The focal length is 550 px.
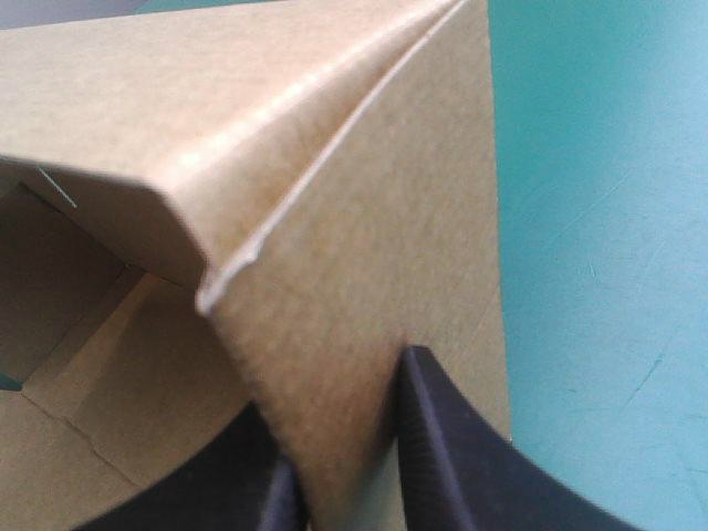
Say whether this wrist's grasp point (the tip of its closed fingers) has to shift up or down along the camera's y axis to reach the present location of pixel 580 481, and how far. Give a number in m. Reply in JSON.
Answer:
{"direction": "down", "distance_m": 0.058}

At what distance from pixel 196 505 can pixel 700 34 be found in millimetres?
402

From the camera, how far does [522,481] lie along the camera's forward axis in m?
0.07

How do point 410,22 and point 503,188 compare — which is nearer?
point 410,22

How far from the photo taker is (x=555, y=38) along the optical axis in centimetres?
39.6

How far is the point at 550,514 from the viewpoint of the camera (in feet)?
0.20

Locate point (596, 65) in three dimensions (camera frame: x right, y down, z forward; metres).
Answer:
(0.160, -0.114, 0.361)

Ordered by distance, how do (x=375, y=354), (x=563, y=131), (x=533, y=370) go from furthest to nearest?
(x=563, y=131) > (x=533, y=370) > (x=375, y=354)

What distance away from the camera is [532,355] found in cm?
24.5

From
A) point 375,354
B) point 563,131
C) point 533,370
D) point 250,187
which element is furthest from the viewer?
point 563,131

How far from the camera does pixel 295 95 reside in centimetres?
7.6

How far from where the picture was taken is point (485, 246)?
0.15m

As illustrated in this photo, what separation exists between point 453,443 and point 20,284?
0.30 m

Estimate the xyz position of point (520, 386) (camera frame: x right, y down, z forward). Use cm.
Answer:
(7.2, 6.4, 23.8)

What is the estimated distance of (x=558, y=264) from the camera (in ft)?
0.89

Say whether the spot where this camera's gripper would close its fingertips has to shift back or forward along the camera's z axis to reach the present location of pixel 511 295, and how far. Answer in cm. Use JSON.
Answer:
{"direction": "forward", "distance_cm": 14.6}

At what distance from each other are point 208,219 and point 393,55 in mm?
46

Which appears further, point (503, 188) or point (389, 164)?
point (503, 188)

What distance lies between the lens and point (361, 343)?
0.312 feet

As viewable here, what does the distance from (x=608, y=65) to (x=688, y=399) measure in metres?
0.23

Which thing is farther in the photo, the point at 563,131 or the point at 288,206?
the point at 563,131

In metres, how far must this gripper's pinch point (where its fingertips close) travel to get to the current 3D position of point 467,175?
0.05

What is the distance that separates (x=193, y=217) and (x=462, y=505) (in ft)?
0.15

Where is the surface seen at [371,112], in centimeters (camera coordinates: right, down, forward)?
(0.3, -2.0, 8.6)

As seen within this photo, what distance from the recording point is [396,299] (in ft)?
0.35

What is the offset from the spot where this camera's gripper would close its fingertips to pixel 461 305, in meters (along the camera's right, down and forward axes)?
(0.027, -0.015, 0.018)

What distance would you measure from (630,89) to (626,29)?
0.07m
